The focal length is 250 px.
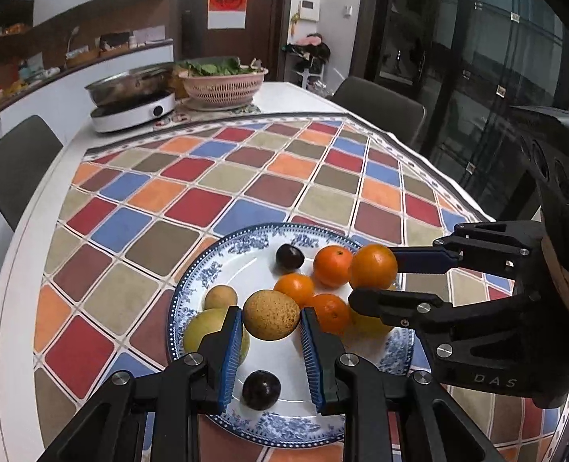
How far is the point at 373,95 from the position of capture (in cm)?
69.4

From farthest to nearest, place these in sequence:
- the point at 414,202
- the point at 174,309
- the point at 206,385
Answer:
the point at 414,202 → the point at 174,309 → the point at 206,385

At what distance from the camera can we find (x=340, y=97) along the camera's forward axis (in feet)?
2.558

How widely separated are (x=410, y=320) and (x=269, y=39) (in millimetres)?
2478

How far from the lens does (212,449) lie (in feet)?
0.392

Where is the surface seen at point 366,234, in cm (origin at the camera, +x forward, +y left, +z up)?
(29.7, -10.2, -0.4)

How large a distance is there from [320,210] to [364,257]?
187 mm

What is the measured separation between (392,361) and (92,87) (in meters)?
0.783

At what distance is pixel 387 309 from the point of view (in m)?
0.116

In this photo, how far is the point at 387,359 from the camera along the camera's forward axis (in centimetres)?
17.6

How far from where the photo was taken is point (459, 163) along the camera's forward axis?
1127 millimetres

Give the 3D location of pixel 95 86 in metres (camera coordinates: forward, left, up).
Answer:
(0.401, 0.459, 0.379)

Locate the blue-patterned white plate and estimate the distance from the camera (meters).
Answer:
[210,272], 0.223 meters

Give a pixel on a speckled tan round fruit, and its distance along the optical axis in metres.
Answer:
(271, 315), 0.104 metres

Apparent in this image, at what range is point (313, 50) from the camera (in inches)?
63.34

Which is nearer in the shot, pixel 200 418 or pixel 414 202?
pixel 200 418

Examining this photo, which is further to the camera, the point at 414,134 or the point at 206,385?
the point at 414,134

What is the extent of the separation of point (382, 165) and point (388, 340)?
36.4cm

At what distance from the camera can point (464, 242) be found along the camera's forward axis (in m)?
0.126
